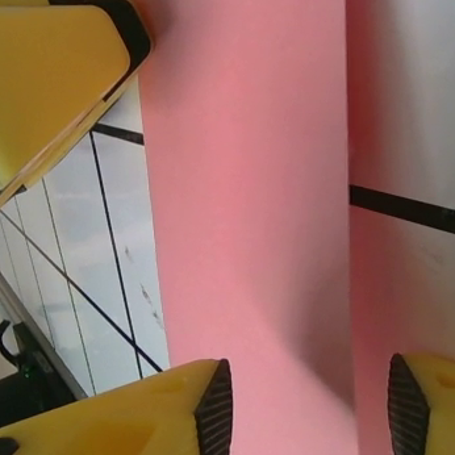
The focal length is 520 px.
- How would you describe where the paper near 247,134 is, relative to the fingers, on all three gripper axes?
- left: 1.4 cm / up: 3.2 cm / forward: 4.2 cm
